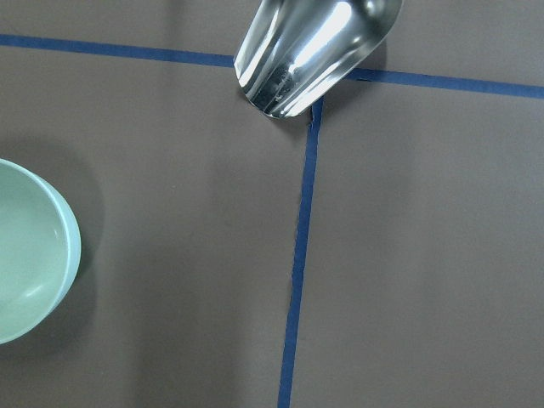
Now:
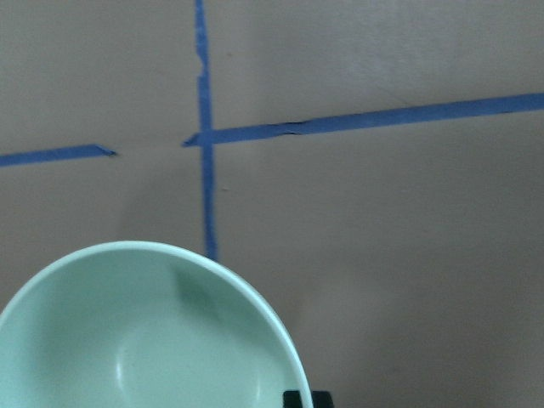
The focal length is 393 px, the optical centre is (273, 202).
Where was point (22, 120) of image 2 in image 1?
out of view
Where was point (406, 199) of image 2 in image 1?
[3, 99]
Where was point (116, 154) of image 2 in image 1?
out of view
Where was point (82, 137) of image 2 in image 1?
out of view
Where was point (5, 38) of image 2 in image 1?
out of view
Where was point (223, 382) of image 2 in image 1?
out of view
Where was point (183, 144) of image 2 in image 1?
out of view
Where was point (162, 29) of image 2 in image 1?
out of view
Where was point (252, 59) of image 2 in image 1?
out of view
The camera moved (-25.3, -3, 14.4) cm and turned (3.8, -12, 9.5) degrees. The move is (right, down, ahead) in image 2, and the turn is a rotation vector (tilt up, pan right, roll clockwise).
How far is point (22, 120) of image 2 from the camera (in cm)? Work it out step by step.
Same point in image 1: out of view, so can't triangulate
Depth ≈ 32.0 cm
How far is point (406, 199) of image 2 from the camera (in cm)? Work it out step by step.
Same point in image 1: (3, 99)
Lens distortion: small
With the camera's turn undone = (3, 99) rotated by (-3.8, 12, -9.5) degrees = (103, 170)
Disparity in x = 103 - 406 = -303 px
Pixels from centre = 103 - 273 = -170 px
Depth = (focal length · move right - pixels from centre · move ahead) / disparity = (393 · (-25.3) - (-170) · 14.4) / (-303) = (-9942.9 - (-2448)) / (-303) = -7494.9 / (-303) = 24.7 cm
